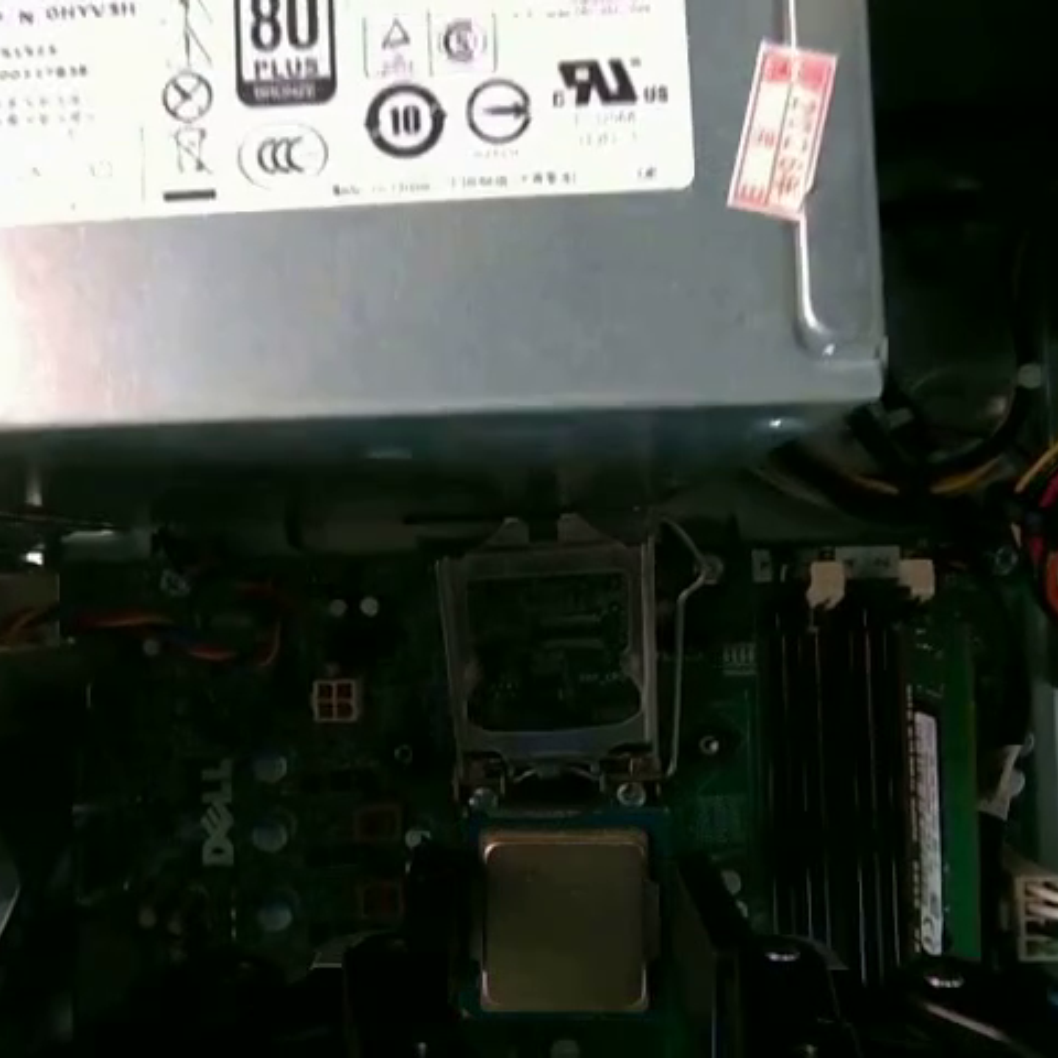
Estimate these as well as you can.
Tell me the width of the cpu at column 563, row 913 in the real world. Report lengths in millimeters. approximately 30 millimeters
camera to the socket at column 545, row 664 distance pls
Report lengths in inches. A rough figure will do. approximately 8 inches
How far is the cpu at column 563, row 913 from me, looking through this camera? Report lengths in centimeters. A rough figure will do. approximately 15 centimeters
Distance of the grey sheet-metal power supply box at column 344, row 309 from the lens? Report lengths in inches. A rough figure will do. approximately 3 inches
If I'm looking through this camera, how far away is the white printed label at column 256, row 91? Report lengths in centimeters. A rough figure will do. approximately 8 centimeters
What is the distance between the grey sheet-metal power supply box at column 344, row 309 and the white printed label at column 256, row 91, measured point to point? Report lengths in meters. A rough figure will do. approximately 0.02 meters
